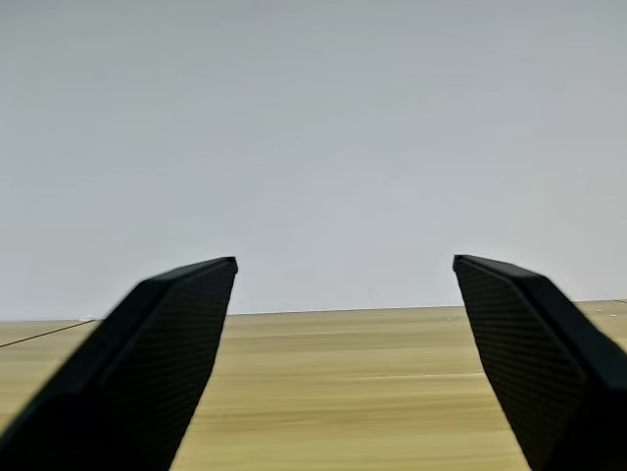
depth from camera for the spot at pixel [352, 322]
Options: 66.9 cm | 43.6 cm | 102.7 cm

66.9 cm

Say the depth of the spot at pixel [64, 244].
Options: 69.7 cm | 142.8 cm | 16.6 cm | 34.1 cm

69.7 cm

Report the depth value at the spot at pixel [26, 283].
Options: 32.9 cm | 70.4 cm

70.4 cm

How far from the camera would you say the spot at pixel [516, 75] is?
Options: 33.4 cm | 62.0 cm

62.0 cm

What distance separates the spot at pixel [417, 171] from the camera?
Options: 66.2 cm | 21.2 cm | 117.1 cm | 37.4 cm

66.2 cm

Is the spot at pixel [423, 136] more than 30 cm from where the picture was taken?
Options: Yes | No

Yes

Range to the spot at pixel [280, 234]?
Options: 27.0 cm | 16.9 cm | 43.1 cm | 68.7 cm

68.7 cm

